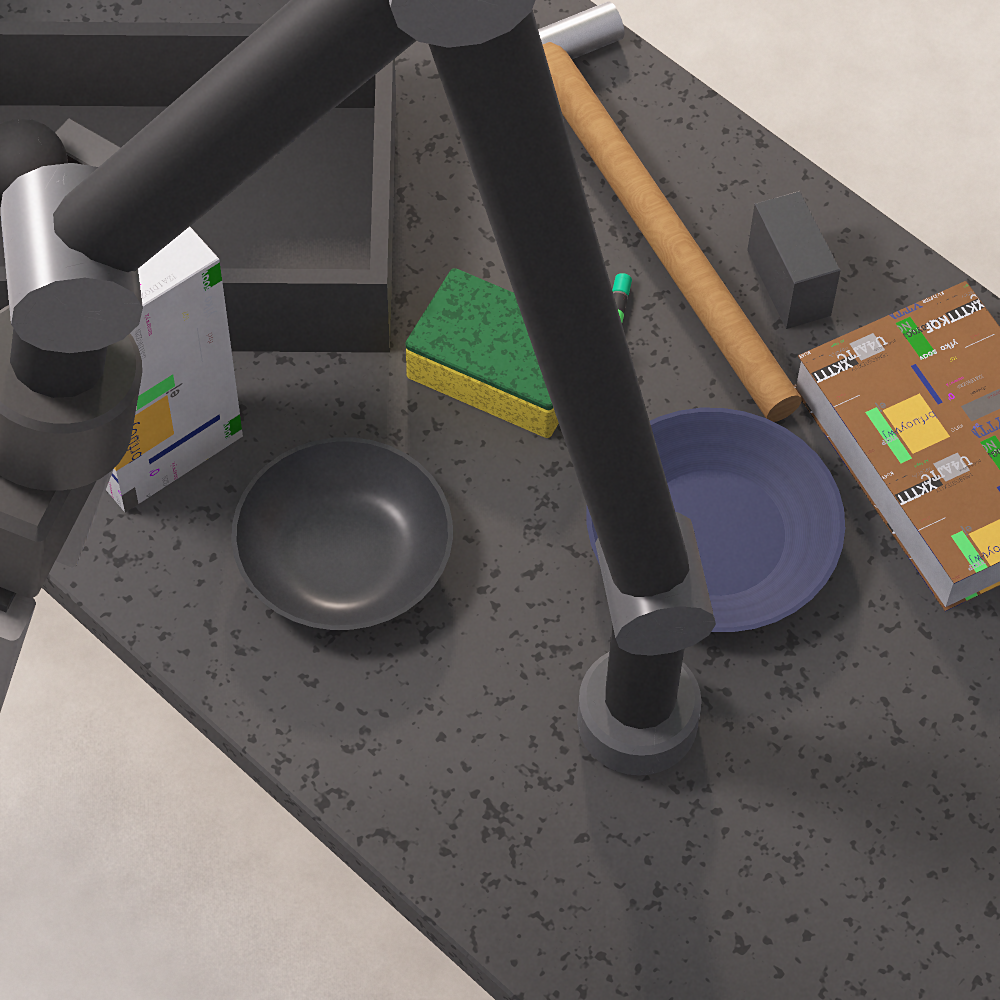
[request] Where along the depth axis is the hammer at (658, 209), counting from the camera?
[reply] 1.7 m.
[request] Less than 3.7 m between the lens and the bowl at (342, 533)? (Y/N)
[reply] Y.
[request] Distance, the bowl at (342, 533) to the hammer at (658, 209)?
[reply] 0.3 m.
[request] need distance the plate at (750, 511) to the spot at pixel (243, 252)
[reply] 0.4 m.
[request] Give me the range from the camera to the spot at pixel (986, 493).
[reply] 1.6 m.
